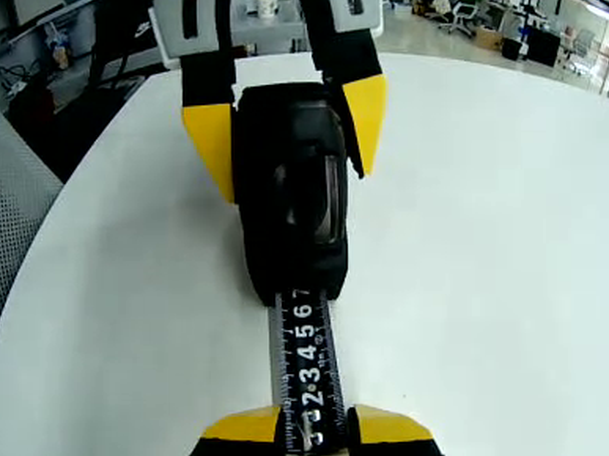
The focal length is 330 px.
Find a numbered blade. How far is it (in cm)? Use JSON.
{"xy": [313, 412], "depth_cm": 11.5}
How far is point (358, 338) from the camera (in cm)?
14.6
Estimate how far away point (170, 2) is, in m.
0.100
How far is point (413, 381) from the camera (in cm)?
13.2
